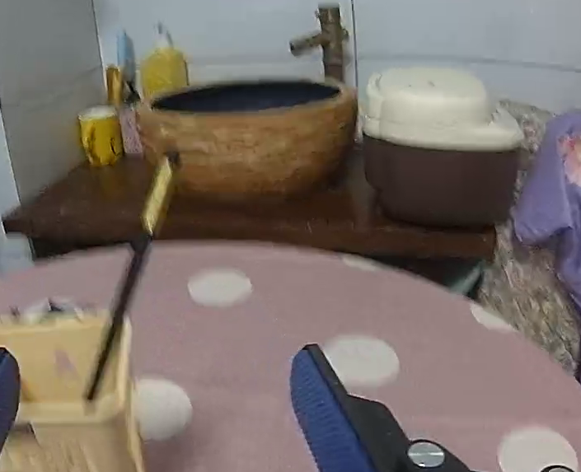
Could you estimate how far the point at (80, 399) is from the camera? I need it in cm. Around 25.3 cm
What distance is the point at (120, 216) from the camera at? I need it in cm. Around 75.5 cm
At what distance from the camera does the point at (87, 133) appear? I need it in cm. Around 98.2 cm
I want to know how far the point at (416, 12) is from the camera. I need it in cm. Around 98.3 cm
In terms of distance from the camera, by what margin does the point at (112, 10) exceed the point at (421, 161)? I need it in cm. Around 41.2 cm
Let me know the depth of the point at (377, 367). I need it in cm. Around 44.1 cm
What's the as-the-crow-flies distance from the point at (87, 133) to the point at (377, 367)? I need it in cm. Around 80.7 cm
